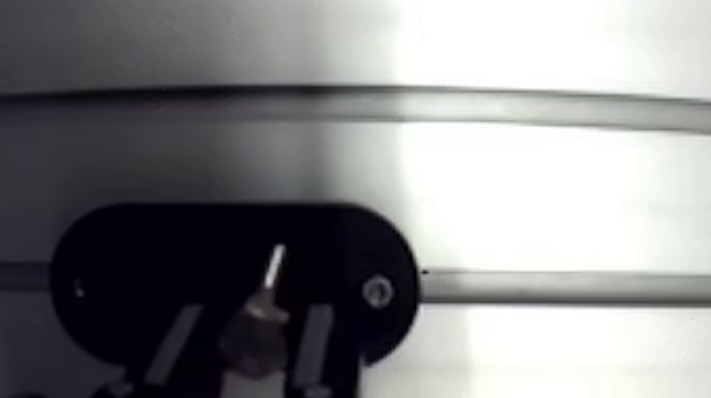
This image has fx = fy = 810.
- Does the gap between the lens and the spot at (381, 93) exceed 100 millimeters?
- Yes.
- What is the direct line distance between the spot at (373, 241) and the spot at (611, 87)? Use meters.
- Best guess: 0.077 meters.
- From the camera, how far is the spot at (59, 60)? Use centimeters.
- That's 22.1 centimeters.
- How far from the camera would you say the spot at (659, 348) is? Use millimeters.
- That's 219 millimeters.
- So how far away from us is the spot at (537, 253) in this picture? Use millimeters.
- I'd say 218 millimeters.
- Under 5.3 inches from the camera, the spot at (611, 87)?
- No.
